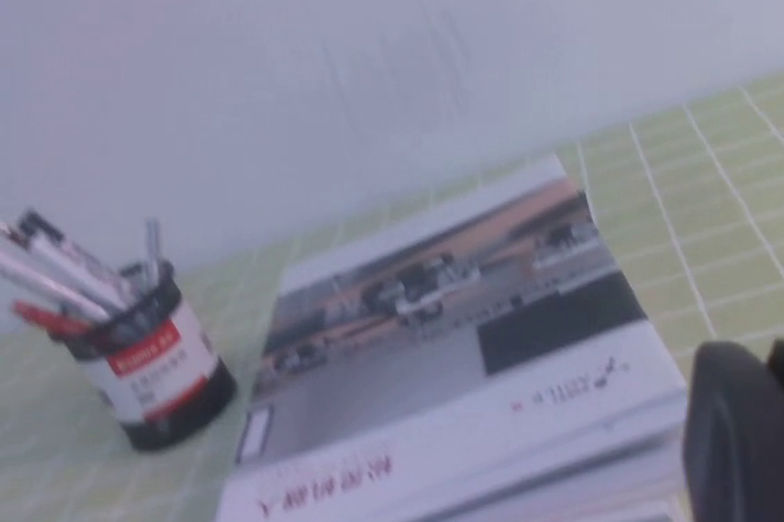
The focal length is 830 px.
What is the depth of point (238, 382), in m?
0.616
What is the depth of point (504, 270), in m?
0.471
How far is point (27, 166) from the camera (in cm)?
83.4
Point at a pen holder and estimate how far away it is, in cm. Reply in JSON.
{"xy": [154, 371], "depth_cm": 56.2}
